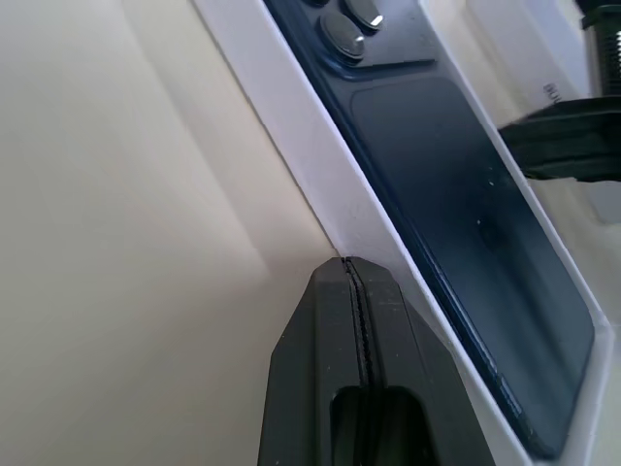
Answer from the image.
Euclidean distance the point at column 405, row 18 to the white box located at column 319, row 184: 84 mm
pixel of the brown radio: no brown radio visible
